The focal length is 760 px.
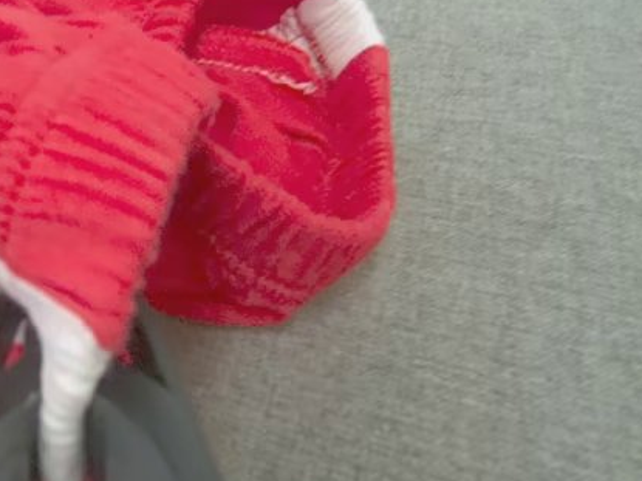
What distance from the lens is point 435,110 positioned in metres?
0.17

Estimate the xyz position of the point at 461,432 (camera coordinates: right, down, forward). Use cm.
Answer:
(2.0, 2.9, 12.4)

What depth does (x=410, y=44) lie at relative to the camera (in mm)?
191

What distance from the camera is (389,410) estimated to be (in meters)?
0.12

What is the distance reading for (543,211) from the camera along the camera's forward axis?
0.15 meters

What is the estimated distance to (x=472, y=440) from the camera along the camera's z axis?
0.12 metres

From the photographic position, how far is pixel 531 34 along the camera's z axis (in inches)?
7.65

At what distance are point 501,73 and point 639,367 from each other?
0.248ft

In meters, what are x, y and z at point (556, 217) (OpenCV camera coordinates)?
(0.041, -0.004, 0.154)

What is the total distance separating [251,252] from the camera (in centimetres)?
12.6

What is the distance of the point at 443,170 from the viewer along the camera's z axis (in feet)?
0.53

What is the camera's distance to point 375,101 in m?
0.16

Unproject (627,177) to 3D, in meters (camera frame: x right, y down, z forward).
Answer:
(0.055, -0.012, 0.162)
